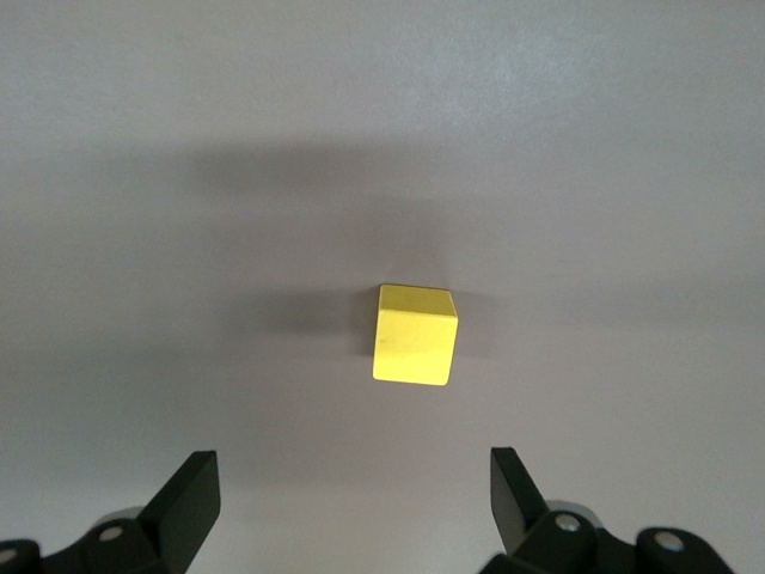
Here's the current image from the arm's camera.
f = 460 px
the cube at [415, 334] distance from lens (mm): 281
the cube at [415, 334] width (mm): 48
